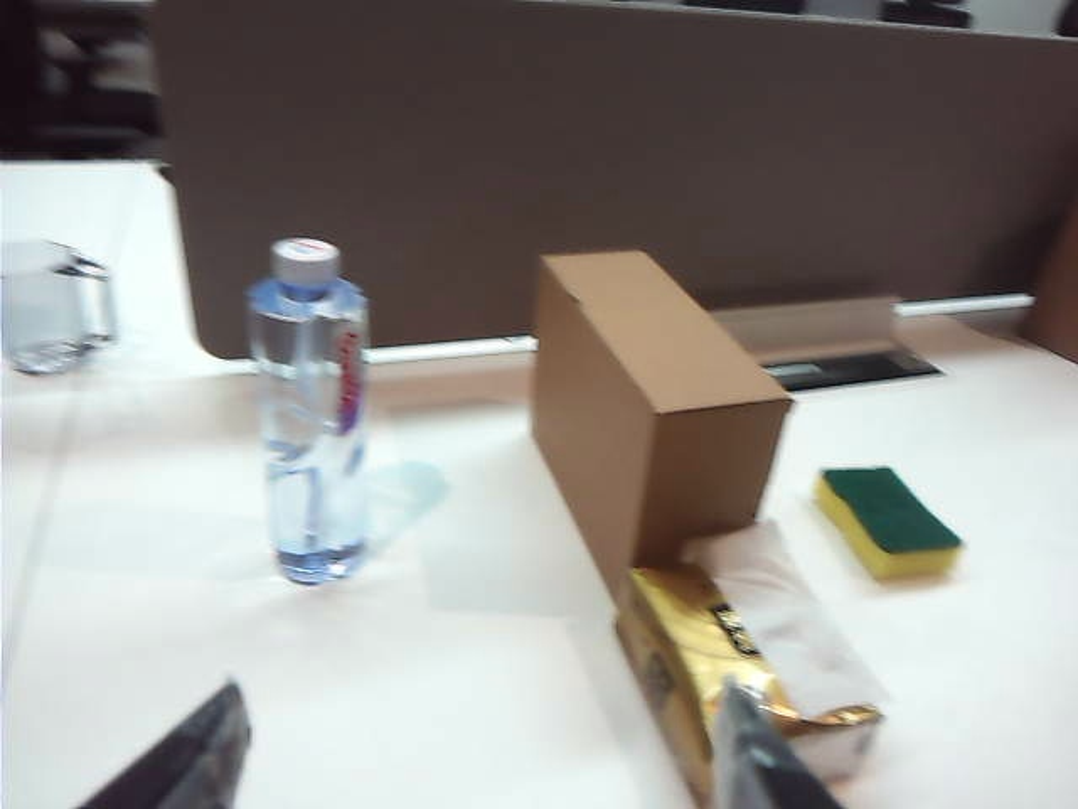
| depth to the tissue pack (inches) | 16.8 |
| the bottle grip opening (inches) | 2.4 |
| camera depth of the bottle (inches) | 18.2 |
